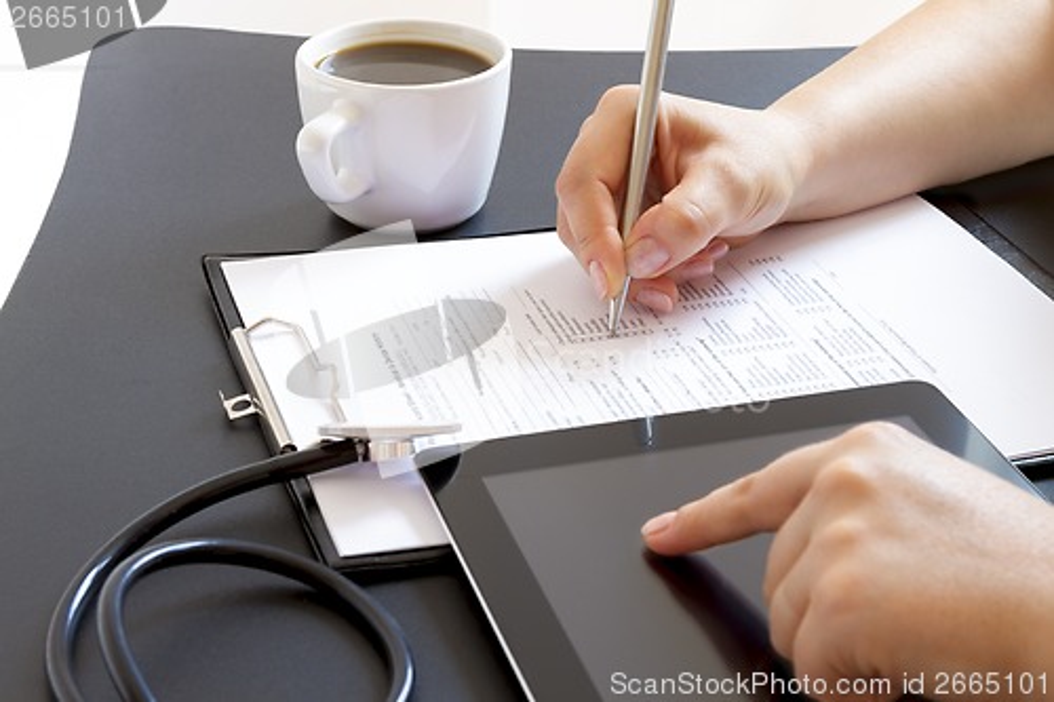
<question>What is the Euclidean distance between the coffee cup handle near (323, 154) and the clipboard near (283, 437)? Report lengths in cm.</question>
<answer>Approximately 14.5 cm.</answer>
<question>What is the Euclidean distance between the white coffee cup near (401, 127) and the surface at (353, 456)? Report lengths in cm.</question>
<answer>Approximately 17.8 cm.</answer>
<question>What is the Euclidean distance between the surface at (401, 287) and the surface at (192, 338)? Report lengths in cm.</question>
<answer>Approximately 8.5 cm.</answer>
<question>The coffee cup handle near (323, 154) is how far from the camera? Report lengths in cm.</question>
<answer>Approximately 88.1 cm.</answer>
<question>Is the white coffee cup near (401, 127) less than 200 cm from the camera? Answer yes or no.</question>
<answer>Yes.</answer>
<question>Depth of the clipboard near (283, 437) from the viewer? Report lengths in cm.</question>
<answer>Approximately 78.5 cm.</answer>
